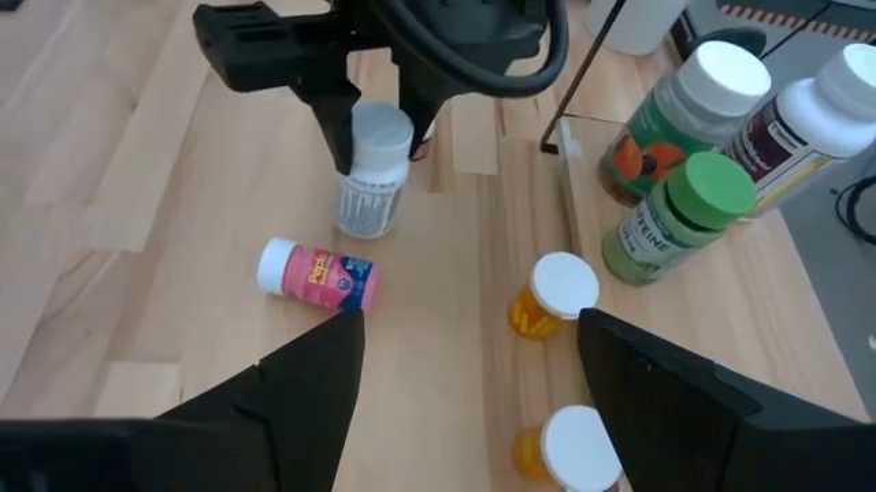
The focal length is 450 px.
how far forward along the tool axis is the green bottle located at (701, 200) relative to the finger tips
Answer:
Roughly 6 in.
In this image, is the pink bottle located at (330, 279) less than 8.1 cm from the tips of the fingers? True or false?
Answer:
False.
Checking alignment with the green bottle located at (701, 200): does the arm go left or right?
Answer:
Right.
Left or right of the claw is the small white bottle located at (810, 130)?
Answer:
Right.
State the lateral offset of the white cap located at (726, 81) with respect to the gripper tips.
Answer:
Right 6 in.
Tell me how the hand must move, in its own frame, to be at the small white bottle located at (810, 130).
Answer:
Right 9 in / up 1 in / forward 8 in.
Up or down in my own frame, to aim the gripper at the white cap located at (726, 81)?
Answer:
Up.
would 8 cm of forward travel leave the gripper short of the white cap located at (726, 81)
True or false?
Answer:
True.
